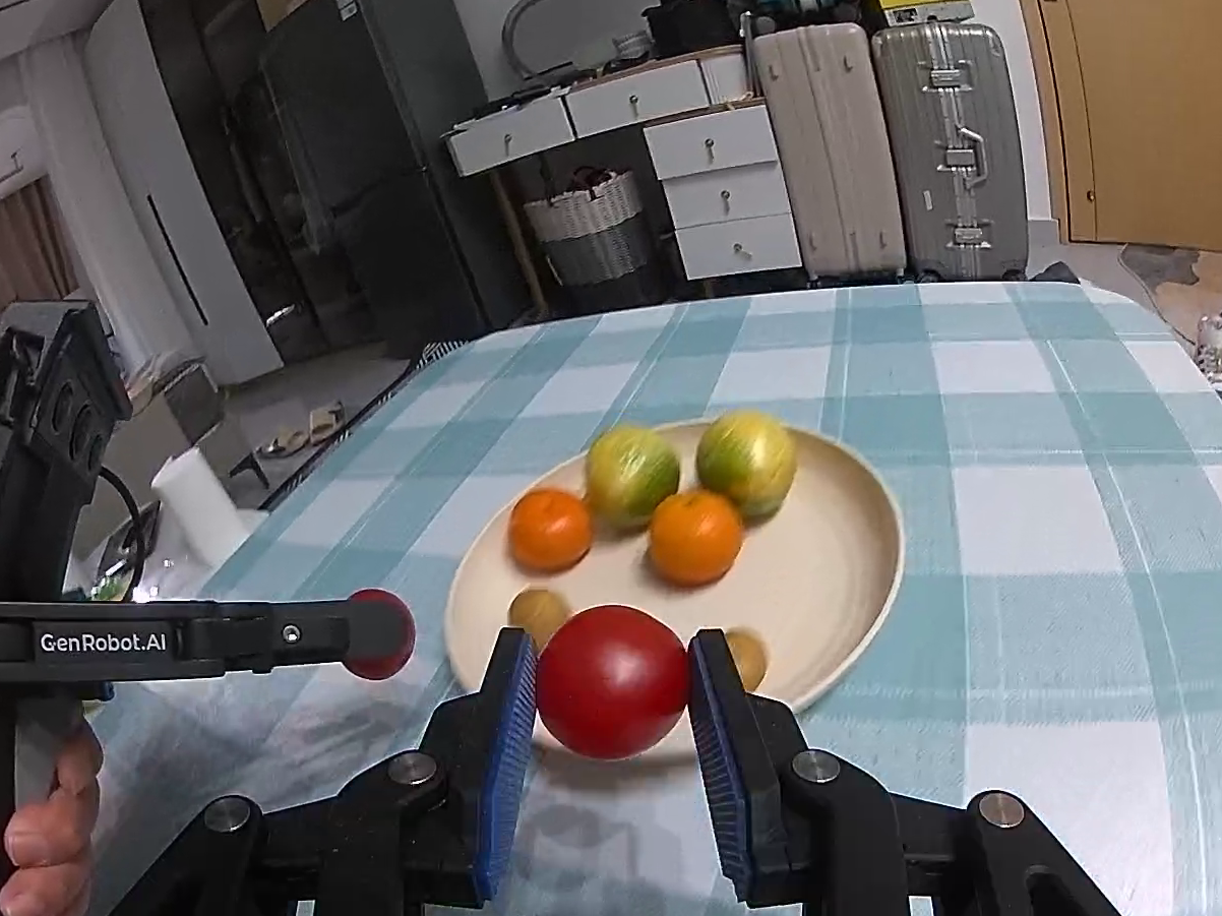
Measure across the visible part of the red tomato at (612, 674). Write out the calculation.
Physical span ≈ 3.0 cm
Opposite edges: (612, 605), (612, 758)
Apparent span = 758 - 605 = 153 px
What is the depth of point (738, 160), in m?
1.525
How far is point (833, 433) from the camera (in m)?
0.311
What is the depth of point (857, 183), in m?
1.439
